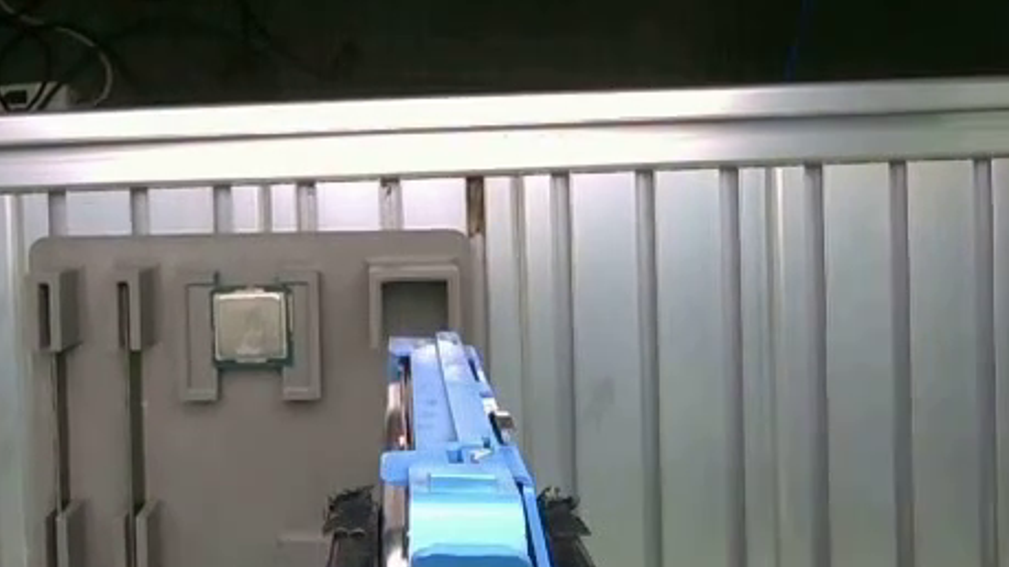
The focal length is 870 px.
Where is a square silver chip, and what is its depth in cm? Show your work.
Pixel: (249, 317)
Edges: (214, 326), (289, 326)
Size in the image = 289 - 214 = 75 px
True size ≈ 3.4 cm
Depth = focal length * true size / size in the image = 870 * 3.4 / 75 = 39.4 cm
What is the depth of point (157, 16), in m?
1.243
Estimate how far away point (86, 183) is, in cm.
41.2
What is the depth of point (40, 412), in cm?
40.3
